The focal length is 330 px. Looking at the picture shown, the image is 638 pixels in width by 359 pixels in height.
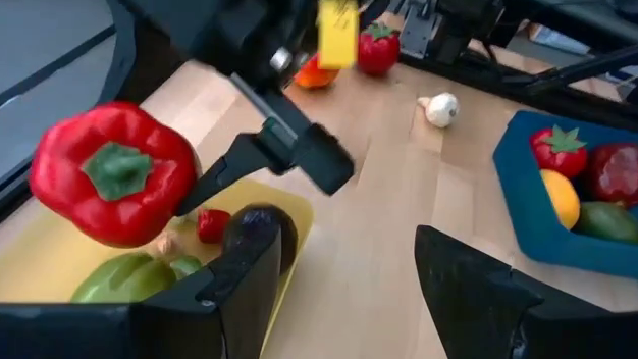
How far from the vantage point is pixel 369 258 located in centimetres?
32.8

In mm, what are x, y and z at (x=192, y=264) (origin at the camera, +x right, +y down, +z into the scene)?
(-105, 71, 272)

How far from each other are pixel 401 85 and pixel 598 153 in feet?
0.896

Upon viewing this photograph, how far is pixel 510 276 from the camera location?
0.070 m

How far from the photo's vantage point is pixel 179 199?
19.2 cm

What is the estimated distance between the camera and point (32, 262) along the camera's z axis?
0.275 meters

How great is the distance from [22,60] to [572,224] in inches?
87.17

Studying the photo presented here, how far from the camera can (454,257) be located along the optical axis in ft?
0.264

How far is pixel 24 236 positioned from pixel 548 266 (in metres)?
0.516

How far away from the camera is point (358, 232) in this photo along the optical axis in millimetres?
345

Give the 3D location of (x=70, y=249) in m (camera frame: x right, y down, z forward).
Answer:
(-0.218, 0.062, 0.287)

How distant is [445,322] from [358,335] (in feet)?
0.724

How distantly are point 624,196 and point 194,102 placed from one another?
52.6cm

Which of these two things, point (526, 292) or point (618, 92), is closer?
point (526, 292)

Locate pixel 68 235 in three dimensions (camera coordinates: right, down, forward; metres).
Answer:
(-0.225, 0.050, 0.294)

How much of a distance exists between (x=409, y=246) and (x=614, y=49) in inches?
27.57

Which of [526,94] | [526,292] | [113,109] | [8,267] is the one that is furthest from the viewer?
[526,94]

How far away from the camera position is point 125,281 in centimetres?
22.3

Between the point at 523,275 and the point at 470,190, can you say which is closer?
the point at 523,275

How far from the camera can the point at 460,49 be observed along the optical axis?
1.740 feet

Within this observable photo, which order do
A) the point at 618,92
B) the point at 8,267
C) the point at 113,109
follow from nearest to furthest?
the point at 113,109, the point at 8,267, the point at 618,92

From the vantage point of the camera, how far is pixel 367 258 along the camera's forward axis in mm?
328

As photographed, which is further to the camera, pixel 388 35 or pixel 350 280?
pixel 388 35
